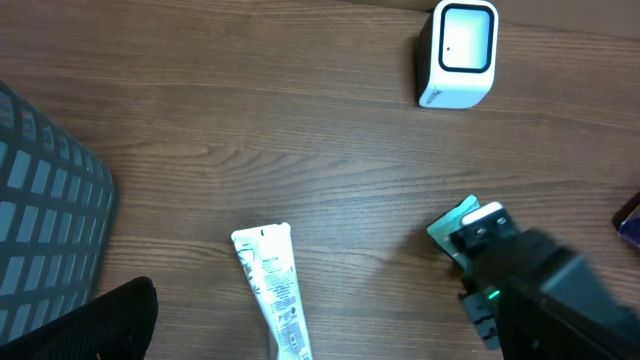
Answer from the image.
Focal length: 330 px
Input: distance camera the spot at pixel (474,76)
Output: Approx. 420 mm
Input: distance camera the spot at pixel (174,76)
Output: Approx. 447 mm
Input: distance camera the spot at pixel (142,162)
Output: Approx. 418 mm
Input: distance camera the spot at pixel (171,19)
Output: Approx. 465 mm
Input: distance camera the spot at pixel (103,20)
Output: Approx. 454 mm
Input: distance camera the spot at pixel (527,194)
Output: Approx. 462 mm
